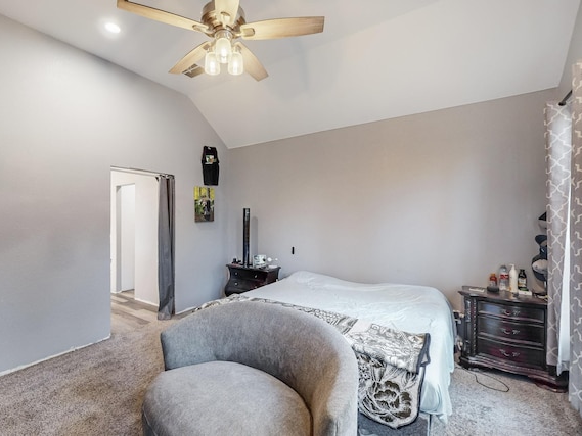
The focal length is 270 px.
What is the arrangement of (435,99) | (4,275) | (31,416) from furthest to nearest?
(435,99) > (4,275) > (31,416)

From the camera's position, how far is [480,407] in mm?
2016

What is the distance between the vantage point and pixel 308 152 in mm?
4080

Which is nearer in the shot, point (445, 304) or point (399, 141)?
point (445, 304)

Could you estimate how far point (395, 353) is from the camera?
1.63 metres

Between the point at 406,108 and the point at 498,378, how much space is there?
2.93 meters

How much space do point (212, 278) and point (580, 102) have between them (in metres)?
4.61

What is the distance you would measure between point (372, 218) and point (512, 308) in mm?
1678

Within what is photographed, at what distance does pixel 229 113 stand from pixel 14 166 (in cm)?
255

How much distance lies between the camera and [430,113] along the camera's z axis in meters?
3.18

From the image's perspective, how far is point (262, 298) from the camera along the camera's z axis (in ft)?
9.05

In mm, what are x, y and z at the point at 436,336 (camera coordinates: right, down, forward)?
(1033, 841, 1898)

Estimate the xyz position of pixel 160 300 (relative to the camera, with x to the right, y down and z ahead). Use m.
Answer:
(-1.83, 1.17, 3.89)

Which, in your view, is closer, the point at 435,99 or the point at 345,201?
the point at 435,99

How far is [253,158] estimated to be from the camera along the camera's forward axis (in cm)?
461

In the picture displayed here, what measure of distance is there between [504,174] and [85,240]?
4608 millimetres

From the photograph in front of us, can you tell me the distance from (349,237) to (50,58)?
12.7 ft

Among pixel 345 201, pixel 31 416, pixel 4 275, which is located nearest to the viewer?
pixel 31 416

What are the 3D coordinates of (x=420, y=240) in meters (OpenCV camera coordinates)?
(1.57, 0.27, 3.22)

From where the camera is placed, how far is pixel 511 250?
276cm

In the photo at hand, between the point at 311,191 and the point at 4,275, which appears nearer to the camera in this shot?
the point at 4,275

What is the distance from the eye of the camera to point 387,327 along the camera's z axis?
6.66 ft

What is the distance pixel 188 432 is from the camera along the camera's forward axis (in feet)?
3.97
